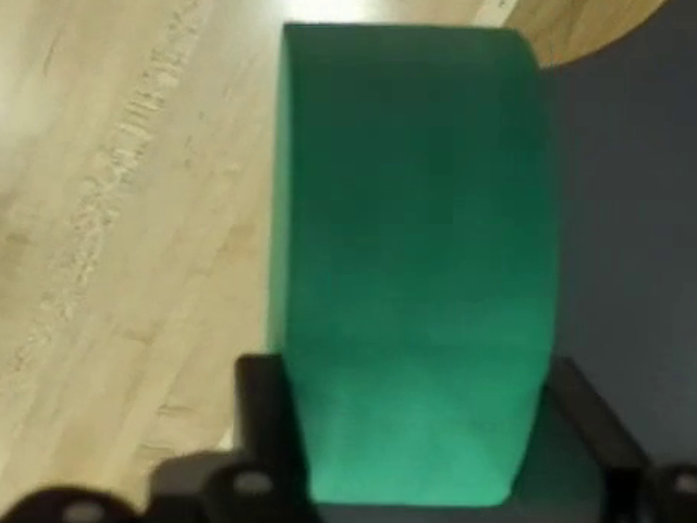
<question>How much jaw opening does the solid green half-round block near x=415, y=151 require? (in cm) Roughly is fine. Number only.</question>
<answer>4</answer>
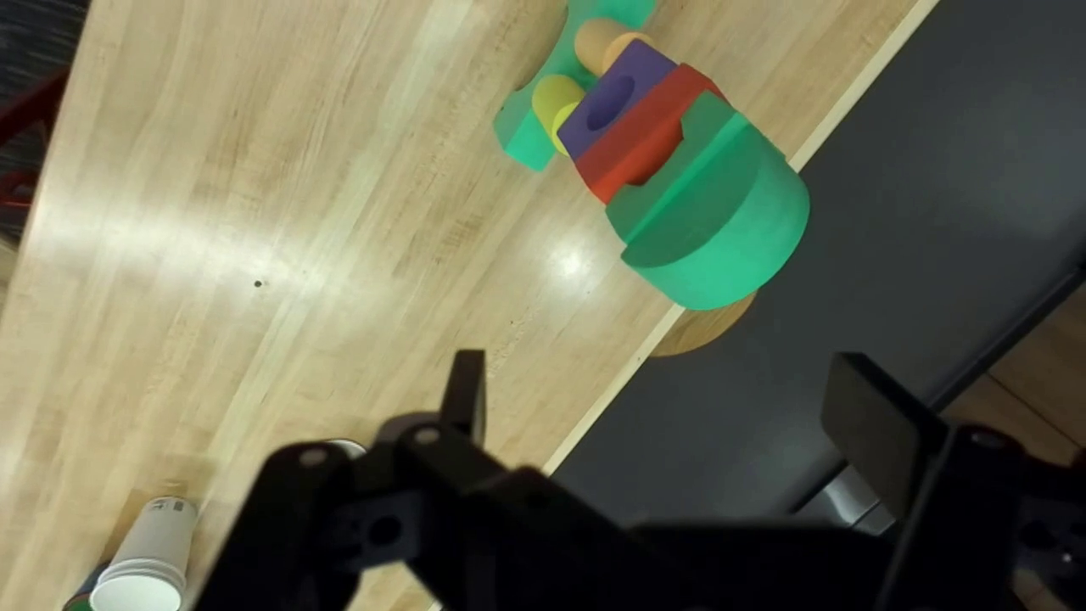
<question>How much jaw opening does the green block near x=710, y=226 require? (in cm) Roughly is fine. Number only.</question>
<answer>8</answer>
